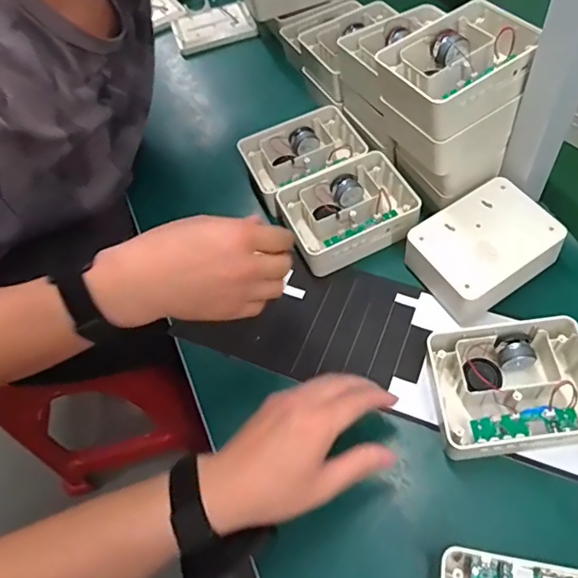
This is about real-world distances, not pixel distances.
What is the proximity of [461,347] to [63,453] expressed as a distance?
2.860 feet

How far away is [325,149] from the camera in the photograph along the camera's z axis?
1.996ft

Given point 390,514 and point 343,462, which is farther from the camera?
point 390,514

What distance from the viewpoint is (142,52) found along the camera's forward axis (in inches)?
23.56

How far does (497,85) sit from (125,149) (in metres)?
0.43

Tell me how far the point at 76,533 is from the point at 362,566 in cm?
22.1

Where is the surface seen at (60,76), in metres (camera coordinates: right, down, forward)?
(-0.211, -0.202, 0.481)

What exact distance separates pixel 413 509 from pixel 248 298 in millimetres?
231

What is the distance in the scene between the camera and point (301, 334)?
551 millimetres

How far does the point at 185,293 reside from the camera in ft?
1.30

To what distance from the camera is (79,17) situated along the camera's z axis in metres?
0.48

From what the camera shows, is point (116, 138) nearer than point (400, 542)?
No

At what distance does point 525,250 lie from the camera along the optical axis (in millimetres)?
477

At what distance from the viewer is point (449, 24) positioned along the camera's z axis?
1.573 feet

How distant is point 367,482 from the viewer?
0.46 m

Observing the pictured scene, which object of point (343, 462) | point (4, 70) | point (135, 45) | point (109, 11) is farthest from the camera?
point (135, 45)

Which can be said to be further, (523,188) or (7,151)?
(523,188)

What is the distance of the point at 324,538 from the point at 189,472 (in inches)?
5.41

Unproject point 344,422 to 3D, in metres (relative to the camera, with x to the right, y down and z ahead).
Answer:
(0.045, 0.100, 0.392)

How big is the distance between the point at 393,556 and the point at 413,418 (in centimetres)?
11.3

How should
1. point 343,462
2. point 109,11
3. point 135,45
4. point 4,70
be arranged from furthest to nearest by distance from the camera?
point 135,45 → point 109,11 → point 4,70 → point 343,462

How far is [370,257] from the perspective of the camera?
0.57 metres

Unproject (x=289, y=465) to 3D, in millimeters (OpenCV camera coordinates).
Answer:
(3, 124, 378)
